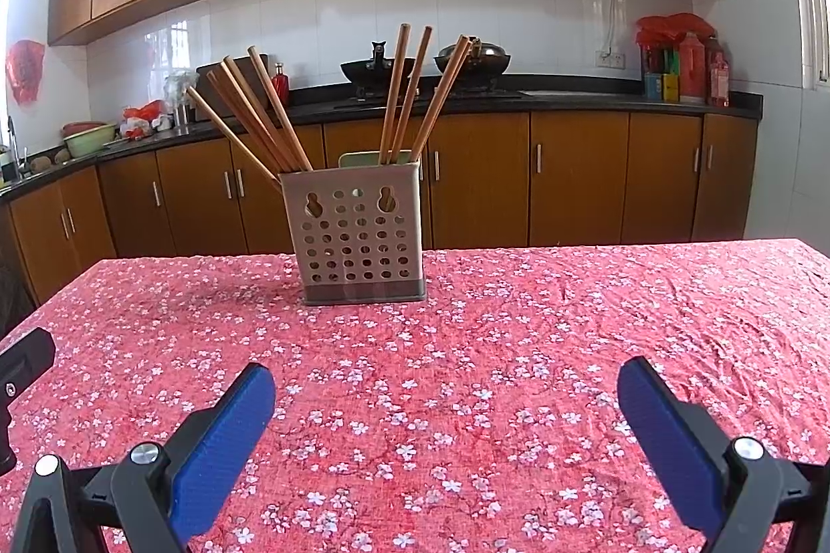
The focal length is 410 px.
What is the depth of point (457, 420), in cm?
26.1
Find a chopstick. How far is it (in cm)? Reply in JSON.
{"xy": [394, 153], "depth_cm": 35.3}
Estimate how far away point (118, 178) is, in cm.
136.5
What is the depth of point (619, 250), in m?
0.516
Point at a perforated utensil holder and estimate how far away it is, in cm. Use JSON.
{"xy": [353, 219], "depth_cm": 37.6}
